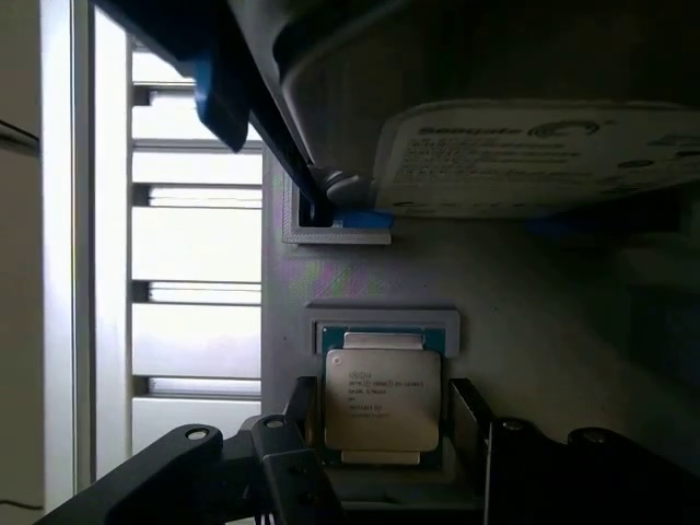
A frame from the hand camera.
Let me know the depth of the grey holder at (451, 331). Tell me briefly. Estimated at 154mm.
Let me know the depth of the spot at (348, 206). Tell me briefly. Estimated at 135mm.
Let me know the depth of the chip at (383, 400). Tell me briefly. Estimated at 152mm.
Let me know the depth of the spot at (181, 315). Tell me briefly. Estimated at 173mm.
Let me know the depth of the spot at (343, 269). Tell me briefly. Estimated at 164mm.
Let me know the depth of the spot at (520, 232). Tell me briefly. Estimated at 164mm.
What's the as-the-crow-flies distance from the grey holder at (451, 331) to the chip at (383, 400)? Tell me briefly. Roughly 34mm.
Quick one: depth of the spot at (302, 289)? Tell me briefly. About 165mm.
